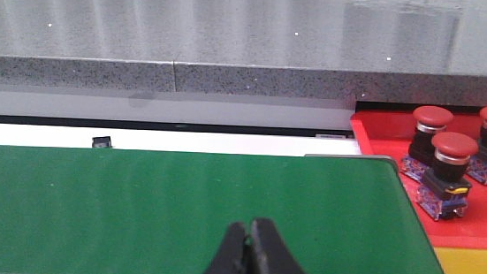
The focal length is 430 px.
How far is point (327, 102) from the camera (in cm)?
53.3
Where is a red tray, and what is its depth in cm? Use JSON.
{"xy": [384, 132], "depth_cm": 54.2}
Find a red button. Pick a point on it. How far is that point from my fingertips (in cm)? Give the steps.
Where the fingertips would meet: pixel (258, 255), depth ≈ 11.7 cm
Red button: pixel (455, 145), depth ≈ 38.0 cm
Forward = object depth - fingertip depth = 38.0 - 11.7 = 26.3 cm
Right of the fingertips ≈ 17.8 cm
Down from the fingertips ≈ -2.4 cm
Distance = √(forward² + right² + down²) = √(26.3² + 17.8² + (-2.4)²) = 31.8 cm
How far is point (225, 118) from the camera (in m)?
0.57
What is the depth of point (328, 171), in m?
0.36
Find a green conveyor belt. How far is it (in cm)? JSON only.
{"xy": [58, 212], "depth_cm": 30.6}
